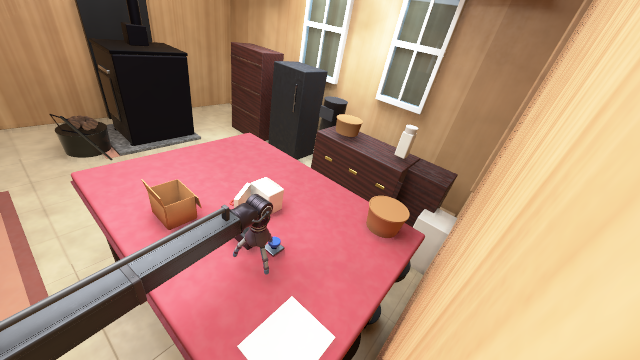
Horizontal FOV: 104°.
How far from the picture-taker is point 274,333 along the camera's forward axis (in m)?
0.79

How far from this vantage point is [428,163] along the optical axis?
7.833ft

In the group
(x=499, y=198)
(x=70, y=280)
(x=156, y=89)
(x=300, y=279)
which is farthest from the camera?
(x=156, y=89)

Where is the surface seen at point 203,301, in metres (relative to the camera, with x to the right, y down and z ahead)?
(-0.390, 0.407, 0.842)

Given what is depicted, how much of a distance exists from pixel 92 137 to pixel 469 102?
13.392 feet

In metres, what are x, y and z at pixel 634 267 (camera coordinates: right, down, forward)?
(0.078, 0.022, 0.063)

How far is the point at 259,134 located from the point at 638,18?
3.87 metres

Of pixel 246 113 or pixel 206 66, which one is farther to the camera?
pixel 206 66

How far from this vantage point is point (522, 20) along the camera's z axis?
2.16 meters

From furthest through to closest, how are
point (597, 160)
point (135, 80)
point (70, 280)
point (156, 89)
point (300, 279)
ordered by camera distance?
point (156, 89)
point (135, 80)
point (70, 280)
point (300, 279)
point (597, 160)

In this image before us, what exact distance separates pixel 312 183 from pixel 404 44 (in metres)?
2.15

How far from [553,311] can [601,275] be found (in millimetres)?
21

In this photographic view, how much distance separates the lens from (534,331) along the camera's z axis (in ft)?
0.29

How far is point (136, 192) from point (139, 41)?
2.63 meters

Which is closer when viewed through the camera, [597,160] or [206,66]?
[597,160]

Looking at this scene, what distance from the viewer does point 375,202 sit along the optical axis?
1.28m

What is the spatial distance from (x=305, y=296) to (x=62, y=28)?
4301mm

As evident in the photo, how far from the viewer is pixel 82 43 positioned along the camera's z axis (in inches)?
125.52

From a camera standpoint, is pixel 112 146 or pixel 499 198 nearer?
pixel 499 198

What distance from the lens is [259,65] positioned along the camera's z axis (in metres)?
3.33

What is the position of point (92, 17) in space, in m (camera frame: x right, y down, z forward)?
(-2.802, -2.001, 3.096)

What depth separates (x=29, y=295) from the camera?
1568mm

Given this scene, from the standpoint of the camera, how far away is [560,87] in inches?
17.07
